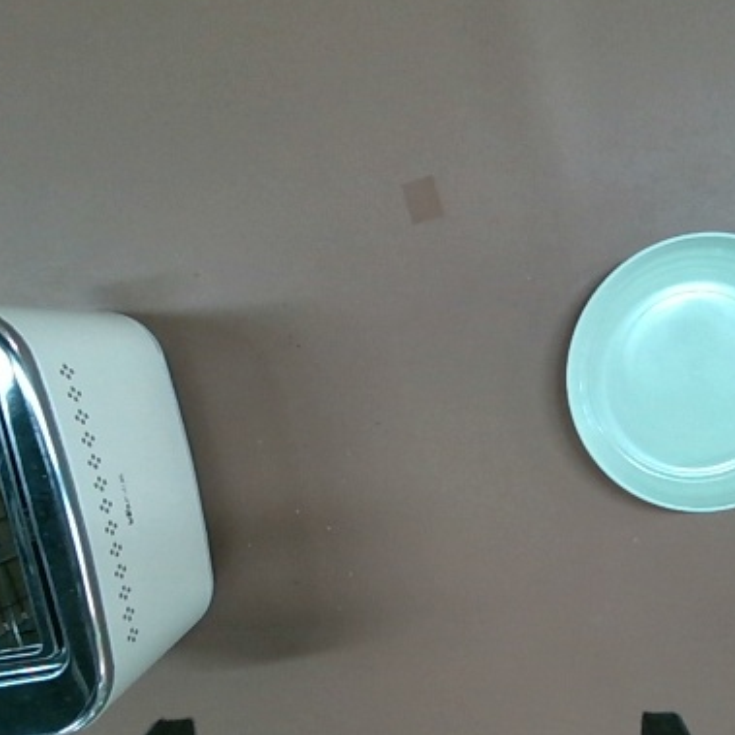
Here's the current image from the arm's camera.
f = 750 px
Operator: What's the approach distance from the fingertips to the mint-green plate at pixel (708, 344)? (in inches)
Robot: I'd say 15.5 in.
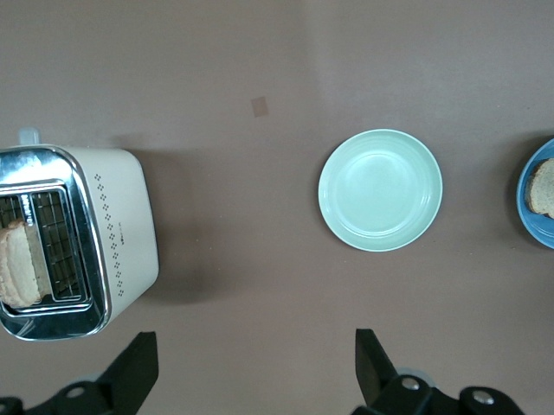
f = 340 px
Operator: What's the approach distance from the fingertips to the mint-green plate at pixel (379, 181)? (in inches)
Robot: I'd say 15.7 in.
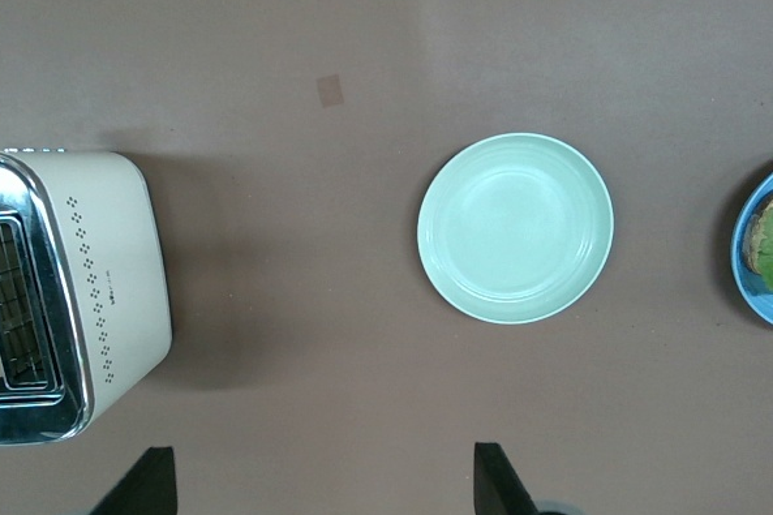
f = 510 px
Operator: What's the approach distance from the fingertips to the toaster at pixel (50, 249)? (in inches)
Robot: I'd say 9.1 in.
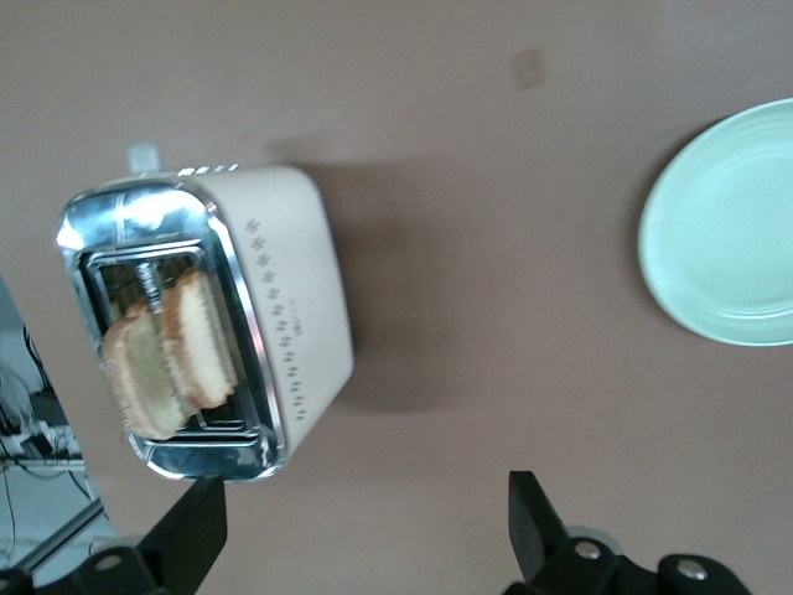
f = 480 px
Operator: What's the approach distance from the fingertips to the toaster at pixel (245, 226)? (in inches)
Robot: I'd say 7.5 in.
